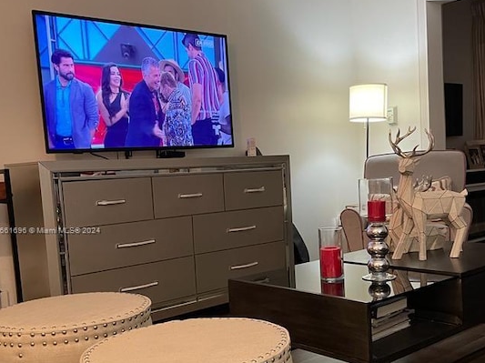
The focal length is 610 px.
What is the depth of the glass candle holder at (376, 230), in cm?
224.8
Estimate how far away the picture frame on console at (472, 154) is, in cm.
610.9
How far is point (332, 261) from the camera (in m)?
2.285
